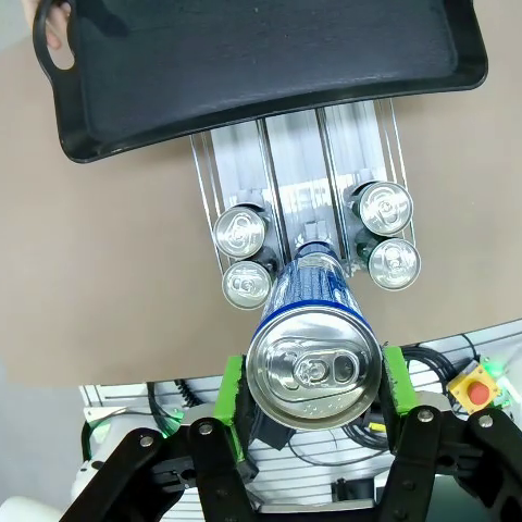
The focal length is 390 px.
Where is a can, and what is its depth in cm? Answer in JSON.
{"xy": [314, 352], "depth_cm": 13.4}
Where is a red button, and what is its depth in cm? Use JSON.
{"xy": [479, 394], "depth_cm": 59.2}
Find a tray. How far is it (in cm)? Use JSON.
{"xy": [165, 70], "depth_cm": 31.6}
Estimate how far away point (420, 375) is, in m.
0.698
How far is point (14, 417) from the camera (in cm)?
169.8
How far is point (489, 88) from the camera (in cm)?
45.8
